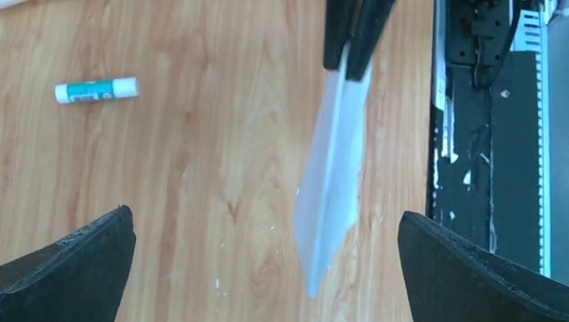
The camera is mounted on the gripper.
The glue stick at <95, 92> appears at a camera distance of 0.47 m.
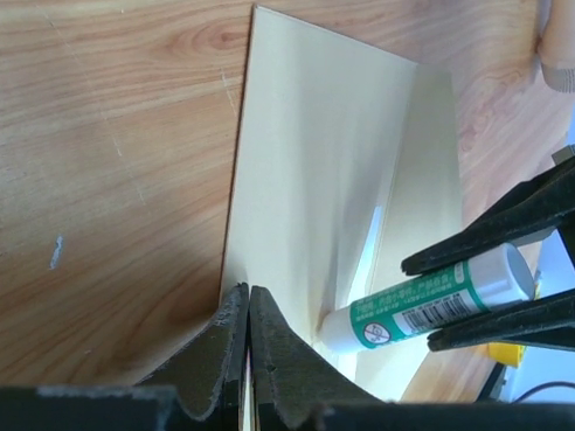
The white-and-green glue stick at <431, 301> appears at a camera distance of 0.17 m.
